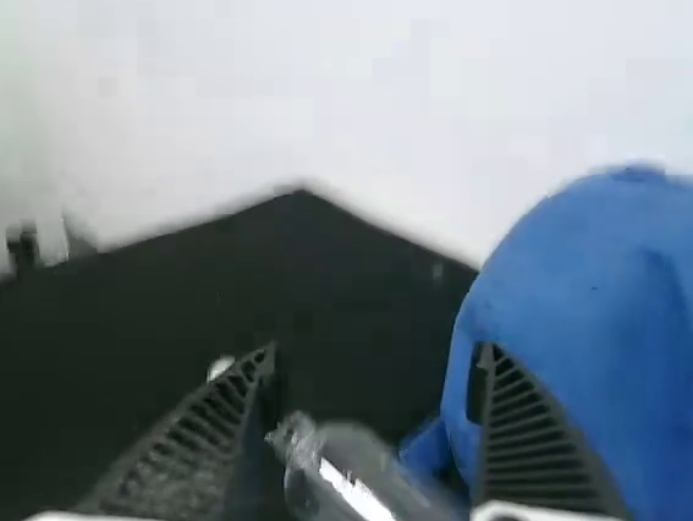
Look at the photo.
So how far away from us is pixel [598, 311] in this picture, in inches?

7 in from the camera.

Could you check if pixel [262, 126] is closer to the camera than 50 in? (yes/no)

yes

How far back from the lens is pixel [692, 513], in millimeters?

Maybe 181 mm.

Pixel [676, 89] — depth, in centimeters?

Looks like 29 cm.

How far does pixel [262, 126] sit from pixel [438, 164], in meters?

Close to 0.21 m.

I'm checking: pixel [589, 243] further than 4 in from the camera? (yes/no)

yes

